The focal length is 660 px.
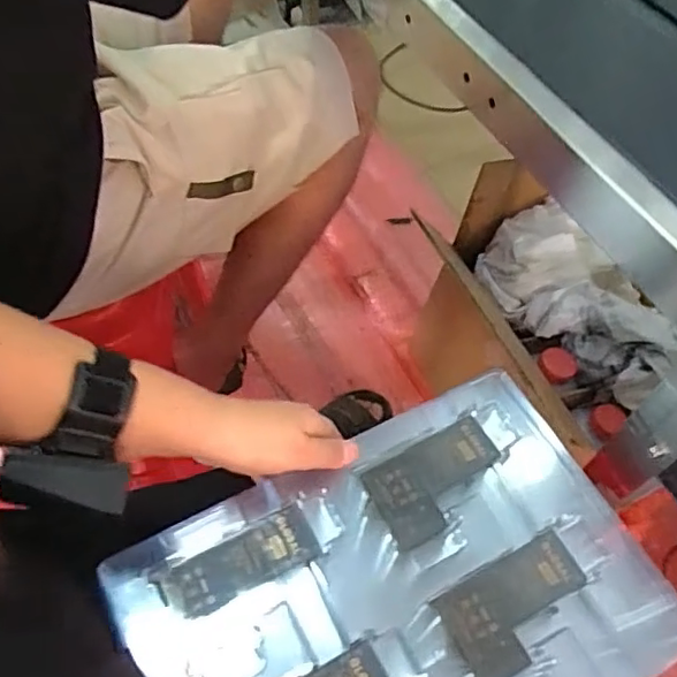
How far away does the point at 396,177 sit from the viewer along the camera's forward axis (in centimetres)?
142.8

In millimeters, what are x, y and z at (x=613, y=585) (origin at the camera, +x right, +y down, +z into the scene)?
(189, 170, 457)

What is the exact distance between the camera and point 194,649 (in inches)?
16.60

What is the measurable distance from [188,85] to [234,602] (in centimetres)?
46.7

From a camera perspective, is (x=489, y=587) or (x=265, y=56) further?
(x=265, y=56)

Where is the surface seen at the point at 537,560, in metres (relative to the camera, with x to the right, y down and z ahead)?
(0.138, 0.154, 0.462)

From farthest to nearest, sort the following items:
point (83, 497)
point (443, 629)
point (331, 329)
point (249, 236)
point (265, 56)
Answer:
point (331, 329) > point (249, 236) > point (265, 56) > point (443, 629) > point (83, 497)

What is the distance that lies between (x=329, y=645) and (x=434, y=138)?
1322 millimetres

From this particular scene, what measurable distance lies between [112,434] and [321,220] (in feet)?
1.673

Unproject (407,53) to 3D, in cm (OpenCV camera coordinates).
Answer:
(18.8, -78.2, 182.4)

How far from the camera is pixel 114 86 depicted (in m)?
0.619

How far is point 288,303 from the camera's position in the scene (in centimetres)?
131.5

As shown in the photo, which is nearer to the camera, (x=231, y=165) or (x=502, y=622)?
(x=502, y=622)

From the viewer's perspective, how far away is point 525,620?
0.441m

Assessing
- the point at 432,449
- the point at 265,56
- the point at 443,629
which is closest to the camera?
the point at 443,629

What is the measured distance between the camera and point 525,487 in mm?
490

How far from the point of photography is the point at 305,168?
2.523ft

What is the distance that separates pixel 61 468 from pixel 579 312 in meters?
0.734

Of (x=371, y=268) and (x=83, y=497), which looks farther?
(x=371, y=268)

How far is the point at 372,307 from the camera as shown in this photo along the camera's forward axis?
49.00 inches

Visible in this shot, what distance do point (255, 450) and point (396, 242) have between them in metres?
0.984

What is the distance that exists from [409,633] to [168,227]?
44.4 cm

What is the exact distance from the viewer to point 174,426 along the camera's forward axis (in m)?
0.411
